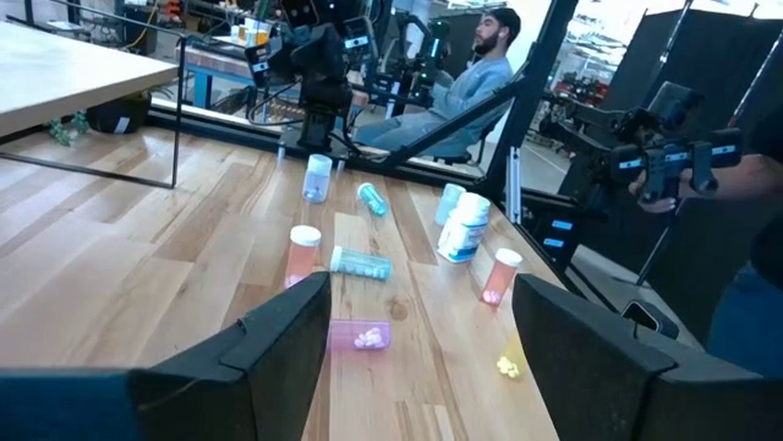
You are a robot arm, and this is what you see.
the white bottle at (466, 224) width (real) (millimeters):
48
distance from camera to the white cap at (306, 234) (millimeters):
352
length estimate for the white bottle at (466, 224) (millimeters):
91
